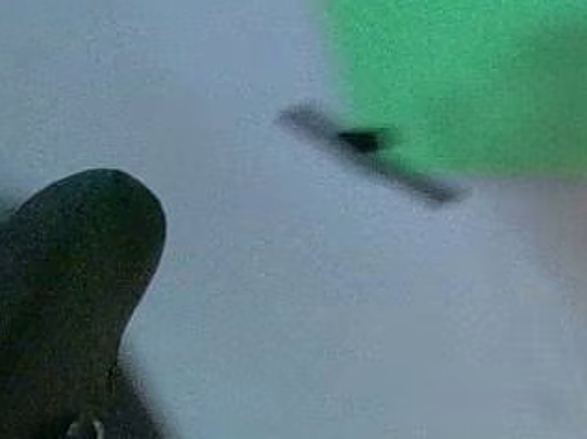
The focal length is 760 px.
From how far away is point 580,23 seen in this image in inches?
14.69

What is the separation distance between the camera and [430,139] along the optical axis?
45.3 cm

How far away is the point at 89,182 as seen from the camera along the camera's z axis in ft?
0.318

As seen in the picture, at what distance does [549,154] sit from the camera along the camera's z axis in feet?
1.419

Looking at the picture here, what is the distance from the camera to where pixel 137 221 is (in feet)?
0.325

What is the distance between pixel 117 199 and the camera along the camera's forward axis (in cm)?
9.6

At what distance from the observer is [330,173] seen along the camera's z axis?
19.65 inches

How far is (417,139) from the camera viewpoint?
45.6cm
